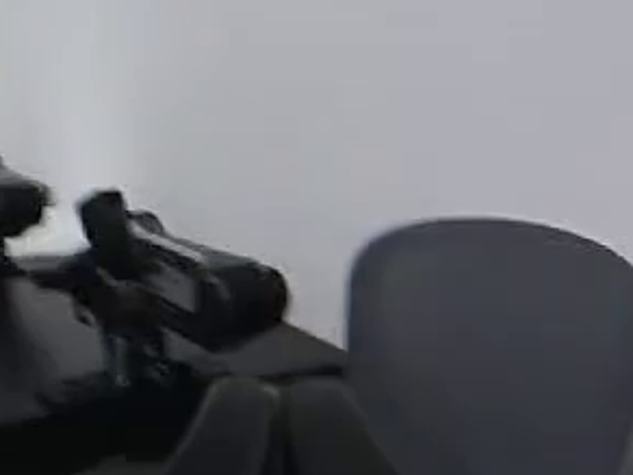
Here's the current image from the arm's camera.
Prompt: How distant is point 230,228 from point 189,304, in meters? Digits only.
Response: 0.69

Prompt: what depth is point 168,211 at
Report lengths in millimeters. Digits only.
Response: 2165

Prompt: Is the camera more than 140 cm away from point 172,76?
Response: Yes.

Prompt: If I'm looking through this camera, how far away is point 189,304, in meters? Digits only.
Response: 1.23

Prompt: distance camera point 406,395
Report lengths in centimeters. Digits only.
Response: 125

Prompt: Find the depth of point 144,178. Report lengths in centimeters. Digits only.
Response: 225

